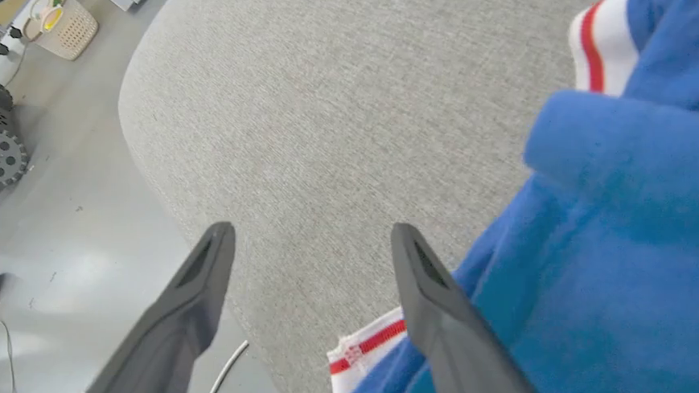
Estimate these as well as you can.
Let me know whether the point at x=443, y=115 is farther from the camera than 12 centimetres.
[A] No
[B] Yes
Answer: B
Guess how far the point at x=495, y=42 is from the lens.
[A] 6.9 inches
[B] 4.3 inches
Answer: A
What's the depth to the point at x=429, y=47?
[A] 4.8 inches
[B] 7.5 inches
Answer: B
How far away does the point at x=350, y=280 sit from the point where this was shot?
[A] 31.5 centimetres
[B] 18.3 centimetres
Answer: B
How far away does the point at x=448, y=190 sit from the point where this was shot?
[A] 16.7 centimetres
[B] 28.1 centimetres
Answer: A
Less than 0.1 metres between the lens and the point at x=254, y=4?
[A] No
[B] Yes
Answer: A
